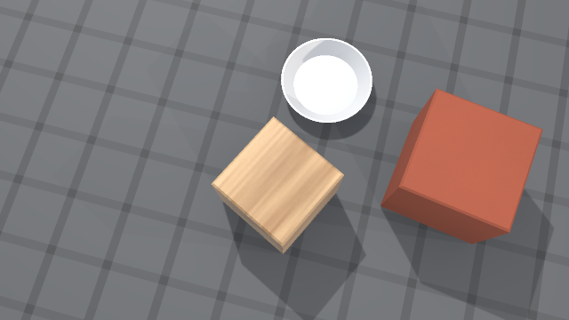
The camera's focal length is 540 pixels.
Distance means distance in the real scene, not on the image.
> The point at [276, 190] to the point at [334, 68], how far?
9.5 cm
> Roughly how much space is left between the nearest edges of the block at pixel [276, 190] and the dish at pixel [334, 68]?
1.8 cm
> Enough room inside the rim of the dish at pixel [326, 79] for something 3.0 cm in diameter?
yes
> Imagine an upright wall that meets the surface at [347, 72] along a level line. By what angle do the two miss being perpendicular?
0 deg
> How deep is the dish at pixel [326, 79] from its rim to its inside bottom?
0.7 cm
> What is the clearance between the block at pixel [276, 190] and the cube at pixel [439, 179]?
2.4 cm
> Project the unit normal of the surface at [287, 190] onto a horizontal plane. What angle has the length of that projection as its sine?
0 deg
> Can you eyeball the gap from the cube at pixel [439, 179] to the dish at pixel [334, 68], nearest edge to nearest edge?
2.8 cm
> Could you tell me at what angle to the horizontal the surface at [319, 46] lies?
50 deg
